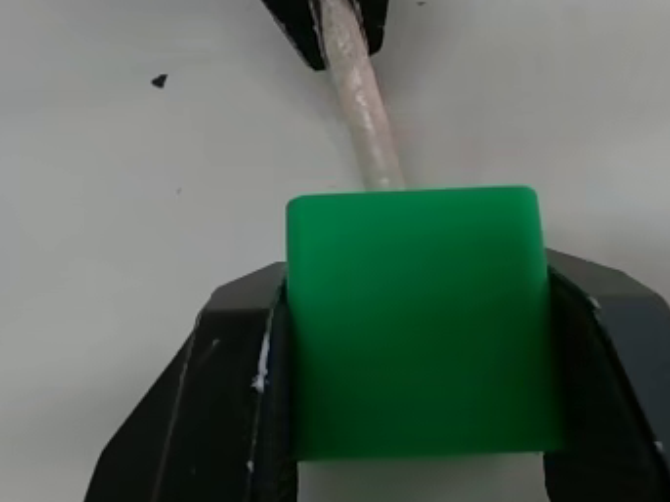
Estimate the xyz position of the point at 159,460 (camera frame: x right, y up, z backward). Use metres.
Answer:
(-0.015, -0.017, -0.064)

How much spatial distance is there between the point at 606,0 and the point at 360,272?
64 millimetres

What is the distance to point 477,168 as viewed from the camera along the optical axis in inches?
4.18

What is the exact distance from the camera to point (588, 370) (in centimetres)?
7.2

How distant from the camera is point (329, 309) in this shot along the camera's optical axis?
0.081 meters

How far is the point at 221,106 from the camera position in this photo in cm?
11.2

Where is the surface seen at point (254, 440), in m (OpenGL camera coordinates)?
(-0.007, -0.016, -0.064)

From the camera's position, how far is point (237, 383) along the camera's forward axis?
0.222ft

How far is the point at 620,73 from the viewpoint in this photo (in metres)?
0.111

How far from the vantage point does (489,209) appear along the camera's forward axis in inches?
3.20

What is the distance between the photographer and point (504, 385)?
7.8 cm

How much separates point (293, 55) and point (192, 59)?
0.60 inches

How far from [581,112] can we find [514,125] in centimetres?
1.0

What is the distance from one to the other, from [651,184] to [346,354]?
5.4 cm

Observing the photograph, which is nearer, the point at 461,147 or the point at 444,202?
the point at 444,202

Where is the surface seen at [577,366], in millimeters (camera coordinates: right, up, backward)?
(24, -11, -75)

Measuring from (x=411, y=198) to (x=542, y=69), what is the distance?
42 mm

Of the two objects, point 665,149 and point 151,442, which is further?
point 665,149

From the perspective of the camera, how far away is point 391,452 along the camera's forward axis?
3.05 inches
